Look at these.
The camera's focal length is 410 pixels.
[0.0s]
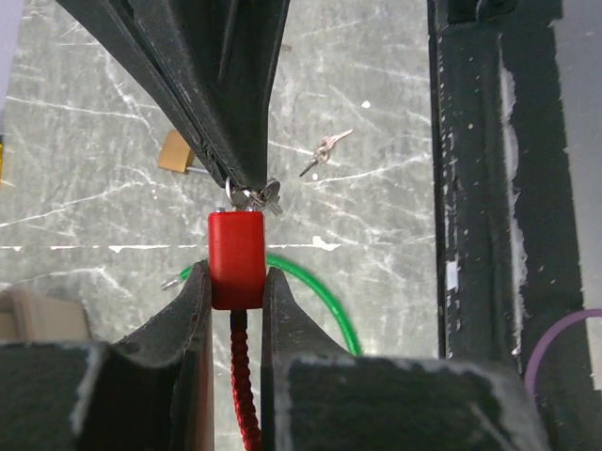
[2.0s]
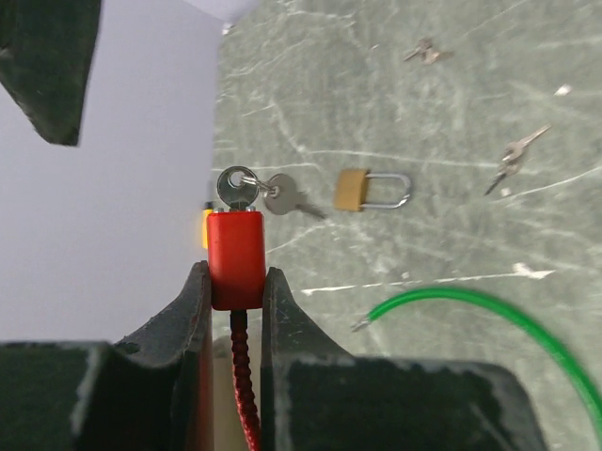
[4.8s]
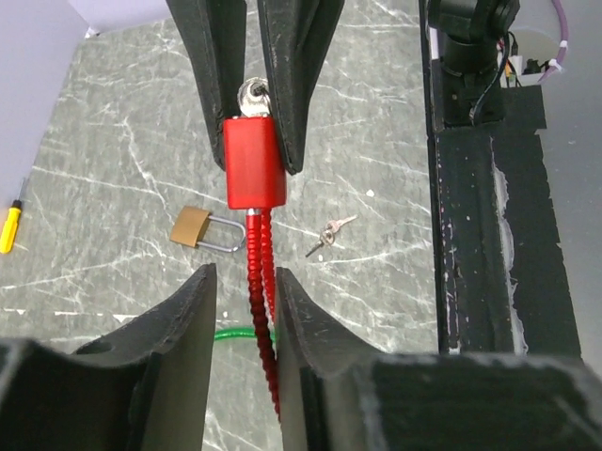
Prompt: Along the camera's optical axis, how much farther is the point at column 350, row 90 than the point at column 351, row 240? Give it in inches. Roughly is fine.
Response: 4

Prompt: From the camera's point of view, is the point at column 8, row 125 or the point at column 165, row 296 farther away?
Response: point at column 8, row 125

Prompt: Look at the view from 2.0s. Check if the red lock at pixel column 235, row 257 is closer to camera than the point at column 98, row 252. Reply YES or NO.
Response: YES.

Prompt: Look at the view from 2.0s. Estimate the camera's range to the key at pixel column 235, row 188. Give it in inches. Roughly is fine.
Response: 5

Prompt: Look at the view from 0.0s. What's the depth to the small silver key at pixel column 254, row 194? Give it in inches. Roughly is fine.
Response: 6

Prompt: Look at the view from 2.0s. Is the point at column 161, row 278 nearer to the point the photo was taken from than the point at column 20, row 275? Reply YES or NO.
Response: NO.

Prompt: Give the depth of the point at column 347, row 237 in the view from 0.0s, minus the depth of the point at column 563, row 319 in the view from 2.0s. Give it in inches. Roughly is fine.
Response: 4

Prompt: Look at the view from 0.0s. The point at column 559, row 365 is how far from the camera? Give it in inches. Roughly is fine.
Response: 16

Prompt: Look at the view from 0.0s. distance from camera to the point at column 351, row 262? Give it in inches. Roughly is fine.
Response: 18

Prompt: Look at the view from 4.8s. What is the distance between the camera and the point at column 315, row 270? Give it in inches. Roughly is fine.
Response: 20

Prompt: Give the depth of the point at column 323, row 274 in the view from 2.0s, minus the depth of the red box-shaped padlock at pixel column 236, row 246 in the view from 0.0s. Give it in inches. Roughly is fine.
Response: 19

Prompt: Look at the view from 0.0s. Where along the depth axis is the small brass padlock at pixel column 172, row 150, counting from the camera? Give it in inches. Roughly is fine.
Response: 21

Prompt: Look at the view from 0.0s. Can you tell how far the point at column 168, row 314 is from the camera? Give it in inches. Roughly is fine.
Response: 4

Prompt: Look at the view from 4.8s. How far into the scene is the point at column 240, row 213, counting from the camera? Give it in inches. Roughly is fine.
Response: 23

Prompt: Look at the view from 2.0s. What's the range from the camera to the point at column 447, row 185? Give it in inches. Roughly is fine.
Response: 19

